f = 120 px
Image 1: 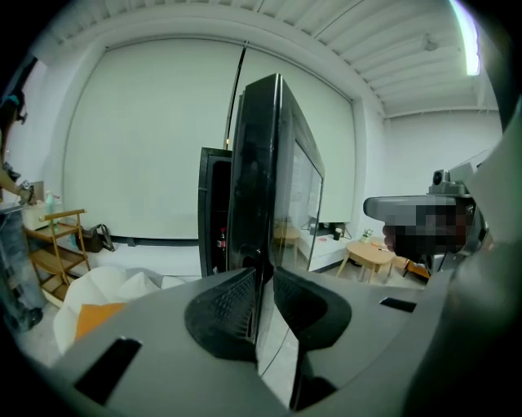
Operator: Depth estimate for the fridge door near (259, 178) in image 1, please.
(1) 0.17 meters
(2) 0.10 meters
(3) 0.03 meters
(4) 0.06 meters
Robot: 2
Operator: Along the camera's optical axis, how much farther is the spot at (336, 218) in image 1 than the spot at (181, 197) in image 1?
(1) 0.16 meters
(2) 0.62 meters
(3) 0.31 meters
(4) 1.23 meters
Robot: 2
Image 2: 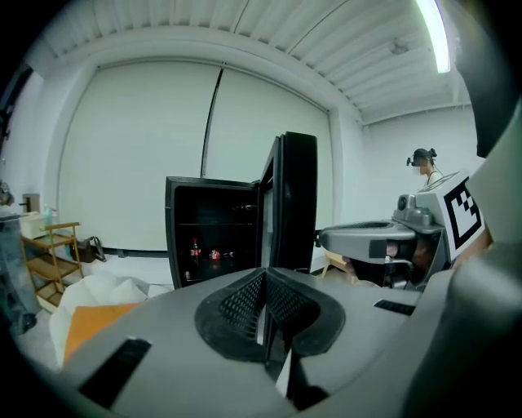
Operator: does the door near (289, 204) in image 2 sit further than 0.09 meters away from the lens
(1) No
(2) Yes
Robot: 2
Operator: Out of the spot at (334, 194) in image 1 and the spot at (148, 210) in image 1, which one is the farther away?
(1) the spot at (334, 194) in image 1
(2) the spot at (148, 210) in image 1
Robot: 1
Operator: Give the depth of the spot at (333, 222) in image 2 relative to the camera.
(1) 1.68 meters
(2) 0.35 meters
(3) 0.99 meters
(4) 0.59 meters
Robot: 1
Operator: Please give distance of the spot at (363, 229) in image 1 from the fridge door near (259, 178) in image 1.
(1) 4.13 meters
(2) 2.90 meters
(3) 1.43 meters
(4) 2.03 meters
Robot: 4
